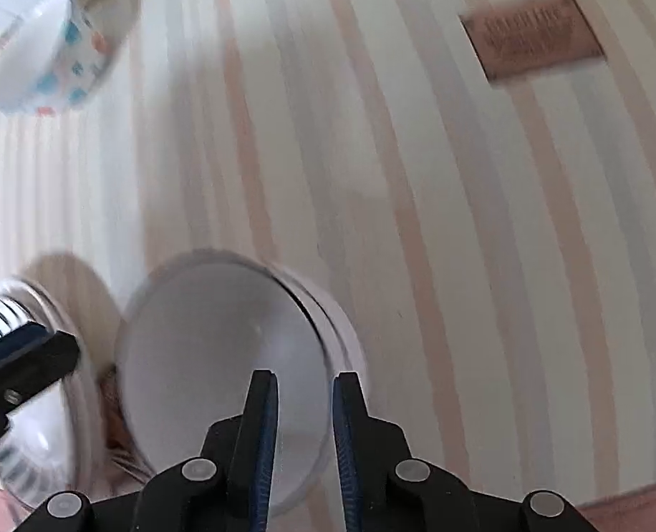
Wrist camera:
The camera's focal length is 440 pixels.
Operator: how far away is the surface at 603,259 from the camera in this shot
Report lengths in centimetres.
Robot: From where the picture was taken, the surface at 603,259 is about 17.2 centimetres away.
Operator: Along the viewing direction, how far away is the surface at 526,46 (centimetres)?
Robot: The scene depth at the surface at 526,46 is 18.6 centimetres.
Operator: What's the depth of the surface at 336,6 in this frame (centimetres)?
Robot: The distance between the lens and the surface at 336,6 is 22.5 centimetres.
